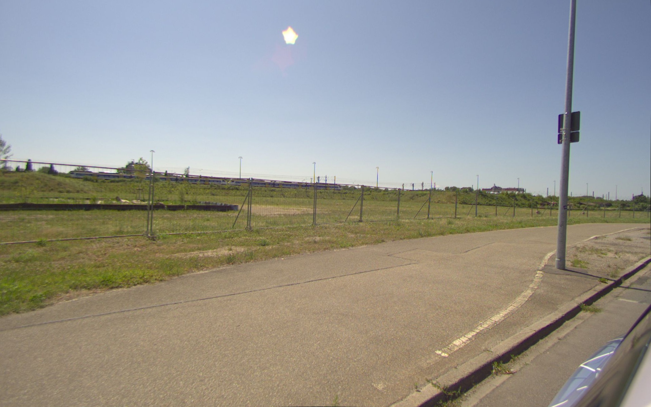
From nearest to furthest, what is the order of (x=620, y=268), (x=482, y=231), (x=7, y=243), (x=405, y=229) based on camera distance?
1. (x=620, y=268)
2. (x=7, y=243)
3. (x=405, y=229)
4. (x=482, y=231)

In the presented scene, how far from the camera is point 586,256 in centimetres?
942

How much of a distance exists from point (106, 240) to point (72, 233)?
1.26 meters

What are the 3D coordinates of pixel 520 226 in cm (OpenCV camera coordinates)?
(1072, 141, 1811)

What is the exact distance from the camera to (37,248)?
7824mm

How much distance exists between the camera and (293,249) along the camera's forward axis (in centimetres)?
838

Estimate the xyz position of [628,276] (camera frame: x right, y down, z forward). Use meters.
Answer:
(6.58, 1.58, 7.20)

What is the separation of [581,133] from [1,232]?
16178mm

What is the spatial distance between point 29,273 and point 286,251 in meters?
4.58

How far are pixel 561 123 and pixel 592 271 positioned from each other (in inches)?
128

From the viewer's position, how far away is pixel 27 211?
21.0 meters

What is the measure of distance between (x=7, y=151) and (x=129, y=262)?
3042 cm

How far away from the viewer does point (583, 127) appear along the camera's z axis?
24.3ft

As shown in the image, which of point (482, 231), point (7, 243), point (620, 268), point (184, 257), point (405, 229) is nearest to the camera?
point (184, 257)

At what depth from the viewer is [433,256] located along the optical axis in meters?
8.25

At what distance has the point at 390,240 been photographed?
34.8 feet

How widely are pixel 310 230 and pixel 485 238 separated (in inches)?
251

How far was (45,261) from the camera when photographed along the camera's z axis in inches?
250

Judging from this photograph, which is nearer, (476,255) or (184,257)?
(184,257)

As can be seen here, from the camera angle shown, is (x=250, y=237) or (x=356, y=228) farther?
(x=356, y=228)

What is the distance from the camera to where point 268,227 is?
1336 centimetres

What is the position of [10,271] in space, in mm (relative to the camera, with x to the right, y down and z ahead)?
(-4778, 1064, 5179)
